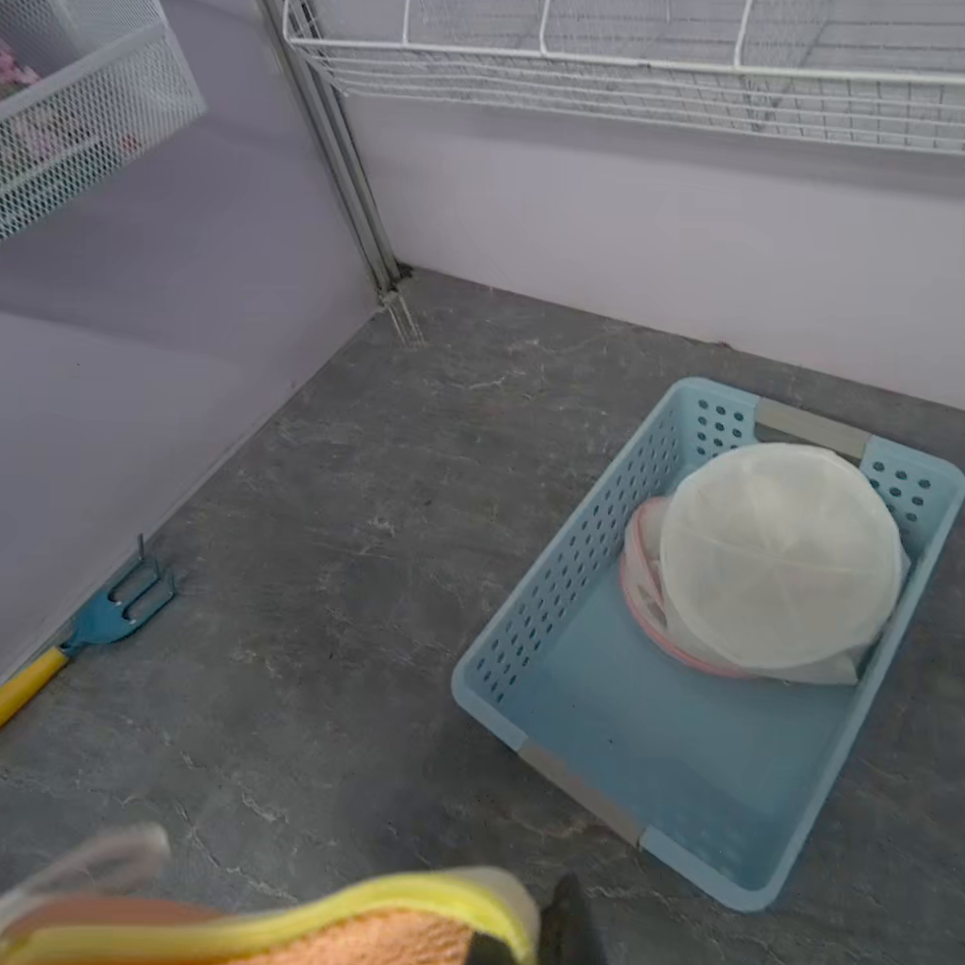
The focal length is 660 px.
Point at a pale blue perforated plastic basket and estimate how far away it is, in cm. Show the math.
Position in the image: (701, 759)
Endpoints: (599, 816), (803, 412)
Apparent size = √((803 - 599)² + (816 - 412)²) = 453 px
Actual size ≈ 29.9 cm
Distance from the camera = focal length · actual size / apparent size = 660 · 29.9 / 453 = 43.6 cm
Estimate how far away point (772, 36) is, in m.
0.440
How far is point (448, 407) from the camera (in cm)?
67.7
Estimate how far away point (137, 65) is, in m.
0.460
